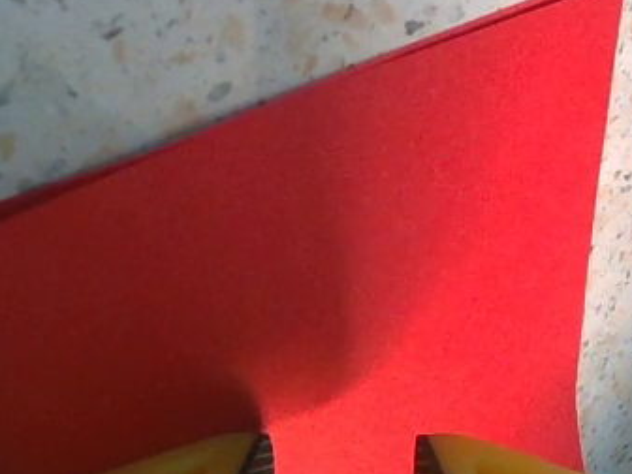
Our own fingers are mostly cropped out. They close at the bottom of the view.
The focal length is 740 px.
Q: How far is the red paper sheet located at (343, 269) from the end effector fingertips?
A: about 26 mm
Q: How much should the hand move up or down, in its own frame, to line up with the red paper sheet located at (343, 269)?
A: up 24 mm
